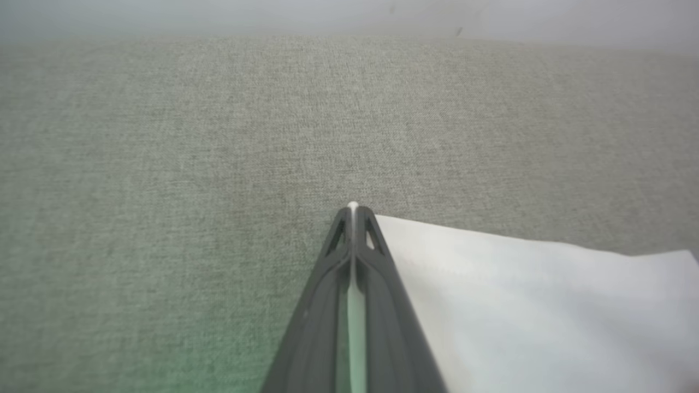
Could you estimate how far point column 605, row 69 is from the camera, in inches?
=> 7 in
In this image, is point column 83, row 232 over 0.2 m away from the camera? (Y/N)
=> N
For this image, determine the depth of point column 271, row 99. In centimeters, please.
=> 12 cm
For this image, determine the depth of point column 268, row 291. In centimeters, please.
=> 9 cm
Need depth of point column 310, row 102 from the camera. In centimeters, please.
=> 12 cm
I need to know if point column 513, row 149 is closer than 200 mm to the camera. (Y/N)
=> Y
